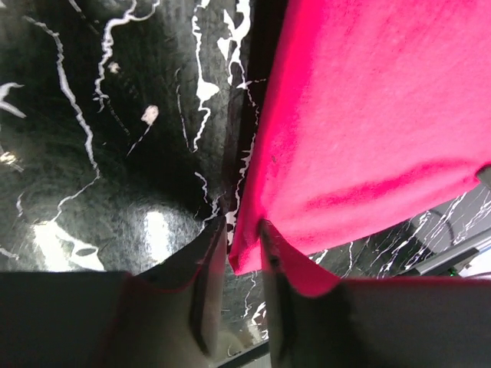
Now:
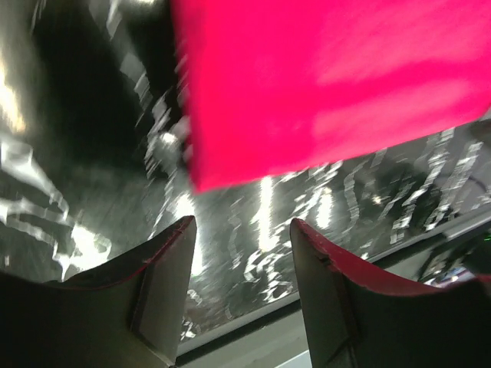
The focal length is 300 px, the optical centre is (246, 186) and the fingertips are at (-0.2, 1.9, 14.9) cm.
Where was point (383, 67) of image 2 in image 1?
[399, 170]
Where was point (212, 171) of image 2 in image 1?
[250, 262]
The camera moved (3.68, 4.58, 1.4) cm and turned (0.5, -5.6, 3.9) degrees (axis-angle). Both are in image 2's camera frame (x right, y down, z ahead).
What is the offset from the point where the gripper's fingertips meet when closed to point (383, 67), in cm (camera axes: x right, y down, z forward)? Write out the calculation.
Match in image 1: (399, 170)
Lens distortion: small
Corrected for the turn = (399, 170) rotated by (-0.5, 5.6, -3.9) degrees = (436, 160)
Disparity in y = 160 - 67 = 93 px
Pixels from centre = 160 - 186 = -26 px
Depth = (focal length * move down - pixels from centre * move ahead) / disparity = (300 * 4.58 - (-26) * 1.4) / 93 = (1374 - (-36.4)) / 93 = 1410.4 / 93 = 15.2 cm
Right of the camera = (x - centre x) * depth / focal length = (383 - 246) * 15.2 / 300 = 6.9 cm
Down from the camera = (y - centre y) * depth / focal length = (67 - 186) * 15.2 / 300 = -6.0 cm
From the fingertips = (right, down, depth) - fingertips = (6.9, -6.0, 15.2) - (-0.2, 1.9, 14.9) = (7.1, -7.9, 0.3) cm
Would the fingertips close on that exact spot? no
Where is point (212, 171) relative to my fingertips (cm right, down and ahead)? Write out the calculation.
Match in image 1: (250, 262)
Lens distortion: small
Corrected for the turn = (250, 262) rotated by (-0.5, 5.6, -3.9) degrees = (285, 264)
Disparity in y = 264 - 171 = 93 px
Pixels from centre = 264 - 186 = 78 px
Depth = (focal length * move down - pixels from centre * move ahead) / disparity = (300 * 4.58 - 78 * 1.4) / 93 = (1374 - 109.2) / 93 = 1264.8 / 93 = 13.6 cm
Right of the camera = (x - centre x) * depth / focal length = (212 - 246) * 13.6 / 300 = -1.5 cm
Down from the camera = (y - centre y) * depth / focal length = (171 - 186) * 13.6 / 300 = -0.7 cm
From the fingertips = (right, down, depth) - fingertips = (-1.5, -0.7, 13.6) - (-0.2, 1.9, 14.9) = (-1.3, -2.6, -1.3) cm
Would the fingertips close on that exact spot? no
